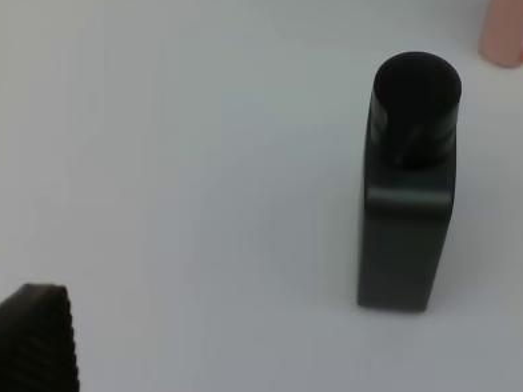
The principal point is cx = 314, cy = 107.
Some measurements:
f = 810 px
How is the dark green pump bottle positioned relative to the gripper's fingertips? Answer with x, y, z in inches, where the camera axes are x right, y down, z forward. (1.3, 0.1, 6.7)
